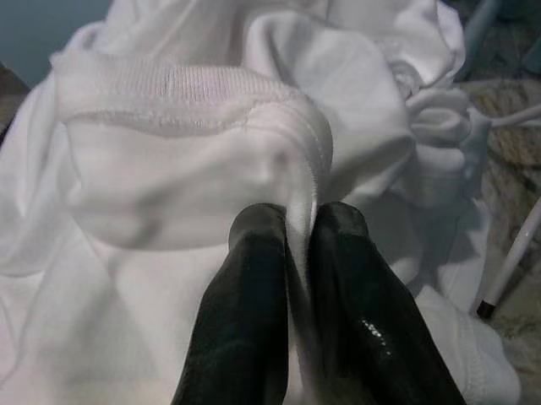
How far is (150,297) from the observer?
0.103m

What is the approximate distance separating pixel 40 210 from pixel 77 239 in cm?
3.5

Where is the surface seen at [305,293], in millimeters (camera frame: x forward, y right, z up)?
(77, 7, -21)

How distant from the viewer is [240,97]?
0.093 meters

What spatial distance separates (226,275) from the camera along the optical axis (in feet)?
0.217

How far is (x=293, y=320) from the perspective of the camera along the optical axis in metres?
0.078

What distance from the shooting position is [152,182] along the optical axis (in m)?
0.099

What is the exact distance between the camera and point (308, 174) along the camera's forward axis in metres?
0.083

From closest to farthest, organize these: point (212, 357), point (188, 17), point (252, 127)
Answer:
point (212, 357)
point (252, 127)
point (188, 17)

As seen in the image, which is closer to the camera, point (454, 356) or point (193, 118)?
point (193, 118)

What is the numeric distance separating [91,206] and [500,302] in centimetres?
86.0

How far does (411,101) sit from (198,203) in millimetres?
119

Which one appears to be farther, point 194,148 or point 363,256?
point 194,148

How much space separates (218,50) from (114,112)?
5.3 centimetres

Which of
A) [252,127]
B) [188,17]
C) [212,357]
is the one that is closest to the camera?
[212,357]

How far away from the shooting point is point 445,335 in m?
0.154

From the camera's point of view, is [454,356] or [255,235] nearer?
[255,235]

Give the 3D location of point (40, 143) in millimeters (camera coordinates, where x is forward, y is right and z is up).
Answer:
(168, -115, 29)

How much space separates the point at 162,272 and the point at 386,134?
9.1cm

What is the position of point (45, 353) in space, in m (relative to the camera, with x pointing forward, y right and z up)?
(0.108, -0.073, -0.048)

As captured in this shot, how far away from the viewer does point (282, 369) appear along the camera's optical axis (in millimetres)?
63

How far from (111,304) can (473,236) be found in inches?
7.95

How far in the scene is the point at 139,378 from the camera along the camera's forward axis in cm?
10.1
